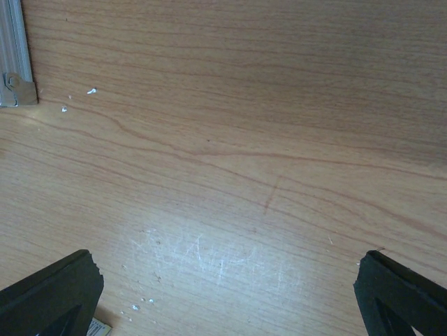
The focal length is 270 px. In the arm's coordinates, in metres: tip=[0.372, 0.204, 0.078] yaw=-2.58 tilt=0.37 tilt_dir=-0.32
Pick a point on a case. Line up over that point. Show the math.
Case: pixel (14, 63)
Spot straight below the gripper: (255, 208)
Offset right in the picture ≈ -0.144 m
Offset up in the picture ≈ 0.085 m
Picture right, in the arm's axes = (cos(yaw), sin(yaw)) = (cos(-2.58), sin(-2.58)) = (-0.846, -0.533)
Picture up, in the arm's axes = (-sin(yaw), cos(yaw)) = (0.533, -0.846)
Move = offset right × picture right + offset up × picture up = -0.144 × (-0.846, -0.533) + 0.085 × (0.533, -0.846) = (0.167, 0.005) m
New position = tip + move = (0.372, 0.204) + (0.167, 0.005) = (0.539, 0.209) m
Distance to move = √(0.167² + 0.005²) = 0.167 m
Lined up before the move (within 0.02 m)? 0.167 ≥ 0.02, so no
